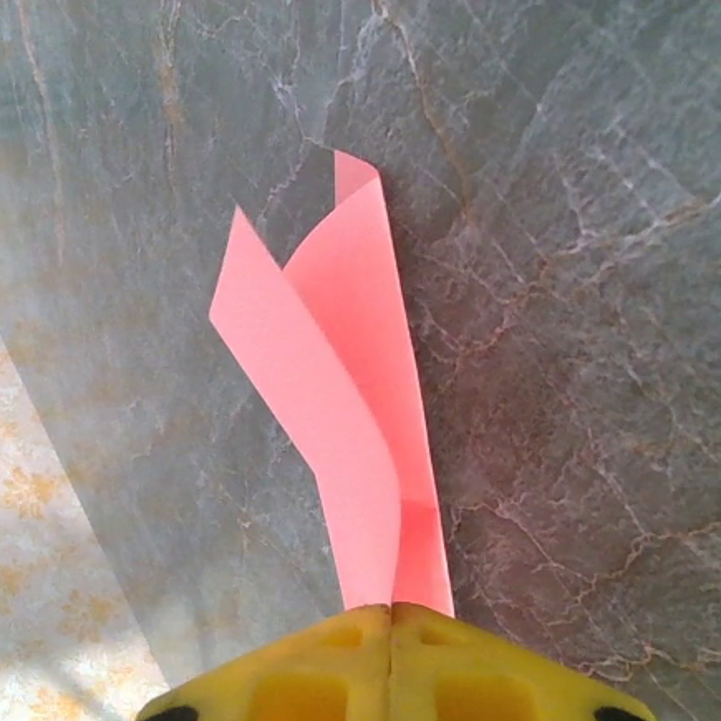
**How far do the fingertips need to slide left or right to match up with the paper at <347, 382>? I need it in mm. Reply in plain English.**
The lateral shift required before the jaws line up with the paper at <347, 382> is 10mm to the left.

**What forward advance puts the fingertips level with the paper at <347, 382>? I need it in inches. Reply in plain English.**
Projected onto the approach axis, the distance from the fingertips to the paper at <347, 382> comes to 2.1in.

